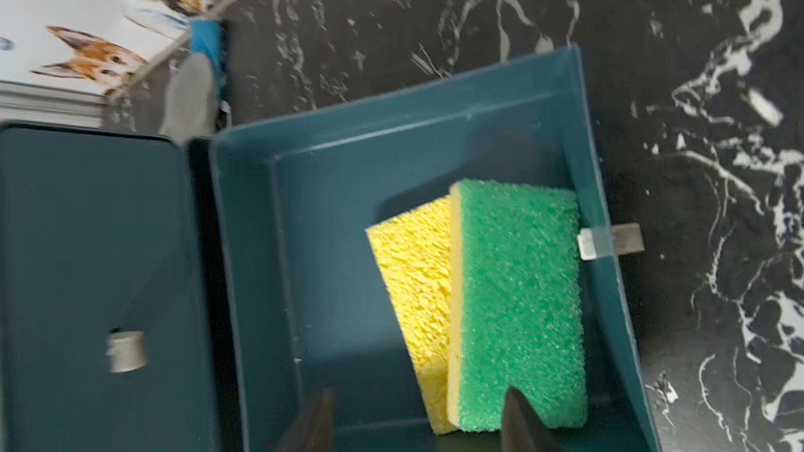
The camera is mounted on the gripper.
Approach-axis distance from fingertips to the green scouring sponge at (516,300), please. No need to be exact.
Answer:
4 inches
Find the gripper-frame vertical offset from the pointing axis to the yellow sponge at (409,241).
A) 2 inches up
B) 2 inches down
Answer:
B) 2 inches down
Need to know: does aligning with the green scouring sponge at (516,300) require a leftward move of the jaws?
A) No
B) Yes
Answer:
A) No
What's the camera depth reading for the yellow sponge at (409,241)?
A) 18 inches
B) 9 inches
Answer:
B) 9 inches
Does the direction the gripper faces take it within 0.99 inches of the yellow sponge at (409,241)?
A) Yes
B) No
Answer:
B) No
